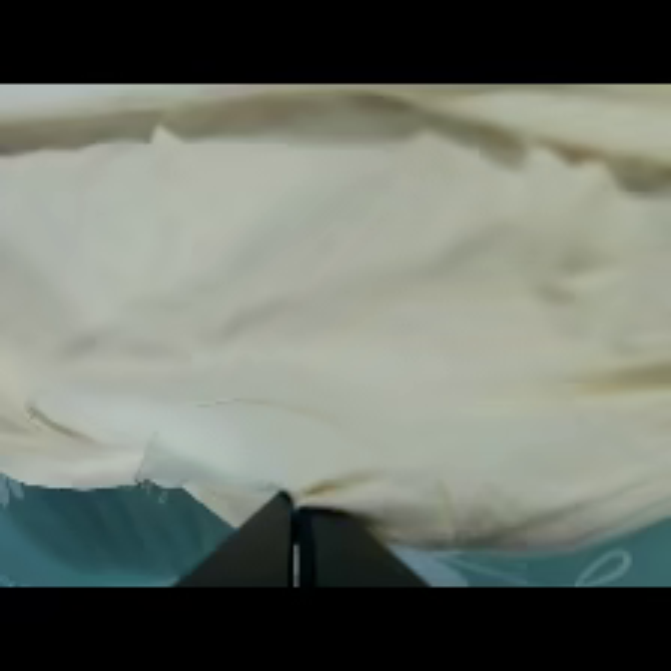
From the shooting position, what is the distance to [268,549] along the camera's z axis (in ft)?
0.489

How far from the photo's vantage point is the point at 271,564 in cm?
14.2

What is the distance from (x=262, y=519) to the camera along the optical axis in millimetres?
167

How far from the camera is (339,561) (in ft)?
0.469

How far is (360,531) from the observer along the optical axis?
0.523 feet
